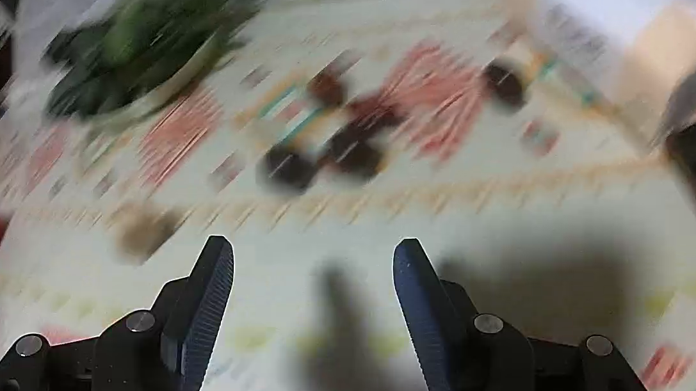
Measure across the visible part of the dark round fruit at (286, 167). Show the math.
Physical size ≈ 3.0 cm
Endpoints: (264, 156), (312, 180)
Apparent size = √((312 - 264)² + (180 - 156)²) = 54 px
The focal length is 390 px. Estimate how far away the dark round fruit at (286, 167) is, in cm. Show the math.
Distance from the camera = focal length × physical size / apparent size = 390 × 3.0 / 54 = 21.7 cm
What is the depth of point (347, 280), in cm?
17.1
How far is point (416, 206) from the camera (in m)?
0.184
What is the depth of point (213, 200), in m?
0.229
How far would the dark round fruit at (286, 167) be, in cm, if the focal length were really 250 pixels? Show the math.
Distance from the camera = focal length × physical size / apparent size = 250 × 3.0 / 54 = 13.9 cm
